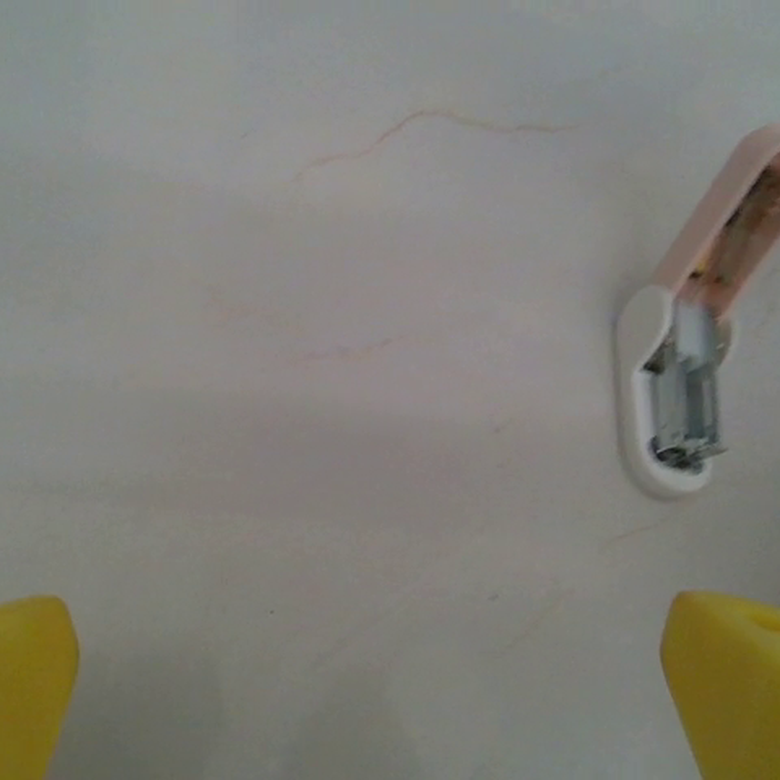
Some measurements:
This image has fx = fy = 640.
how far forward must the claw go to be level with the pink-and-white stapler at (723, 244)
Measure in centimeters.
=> 12.6
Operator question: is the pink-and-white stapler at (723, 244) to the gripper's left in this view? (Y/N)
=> N.
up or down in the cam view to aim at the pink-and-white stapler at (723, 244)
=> up
